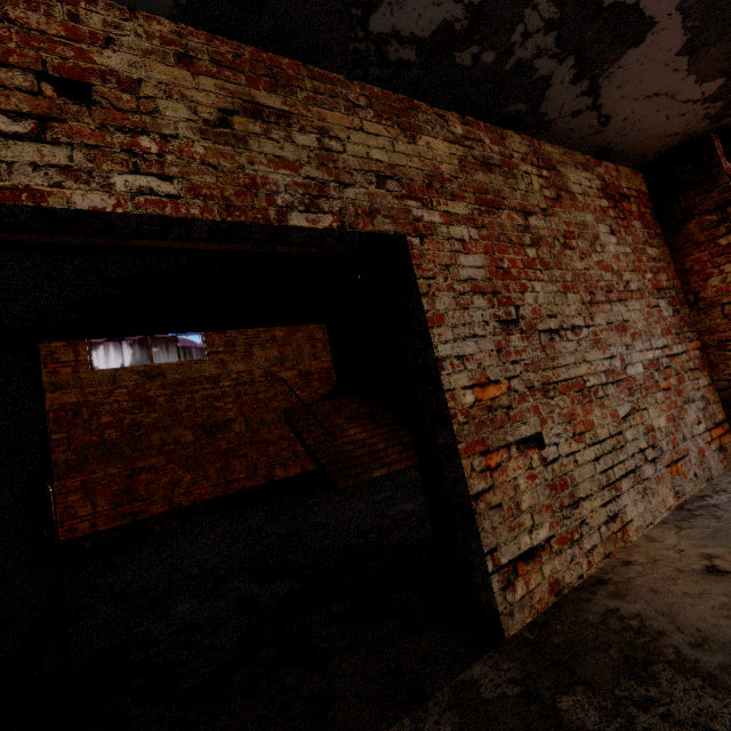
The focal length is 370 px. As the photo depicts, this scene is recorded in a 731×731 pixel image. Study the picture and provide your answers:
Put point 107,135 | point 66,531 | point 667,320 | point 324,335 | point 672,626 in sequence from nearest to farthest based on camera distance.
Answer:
point 107,135
point 672,626
point 667,320
point 66,531
point 324,335

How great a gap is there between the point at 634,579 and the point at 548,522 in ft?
1.80

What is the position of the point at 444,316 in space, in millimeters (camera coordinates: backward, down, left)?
(-2121, -282, -461)

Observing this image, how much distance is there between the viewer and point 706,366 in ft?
12.4

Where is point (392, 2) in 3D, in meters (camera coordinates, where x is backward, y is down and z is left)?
(-1.82, -1.81, -0.13)

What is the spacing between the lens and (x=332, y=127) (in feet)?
6.65

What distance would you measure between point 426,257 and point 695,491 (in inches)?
122

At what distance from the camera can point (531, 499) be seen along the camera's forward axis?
2137 mm

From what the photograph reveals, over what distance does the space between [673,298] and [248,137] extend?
424cm

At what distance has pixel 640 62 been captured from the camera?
2537 millimetres

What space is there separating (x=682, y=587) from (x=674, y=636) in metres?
0.44

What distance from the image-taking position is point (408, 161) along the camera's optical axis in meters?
2.26

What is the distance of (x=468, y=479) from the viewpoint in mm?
1945

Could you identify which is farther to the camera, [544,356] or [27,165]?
[544,356]

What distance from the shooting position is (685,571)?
2062mm

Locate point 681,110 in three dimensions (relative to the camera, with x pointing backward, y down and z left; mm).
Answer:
(-3156, -2204, -2727)

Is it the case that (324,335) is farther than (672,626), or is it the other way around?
(324,335)

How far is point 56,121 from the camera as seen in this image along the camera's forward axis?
53.9 inches

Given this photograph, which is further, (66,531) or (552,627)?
(66,531)

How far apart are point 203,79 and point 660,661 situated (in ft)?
10.6

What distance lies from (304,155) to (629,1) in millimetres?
2087

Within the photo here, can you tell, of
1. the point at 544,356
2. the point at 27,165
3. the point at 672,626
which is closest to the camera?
the point at 27,165

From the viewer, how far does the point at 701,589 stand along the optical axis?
1883 millimetres
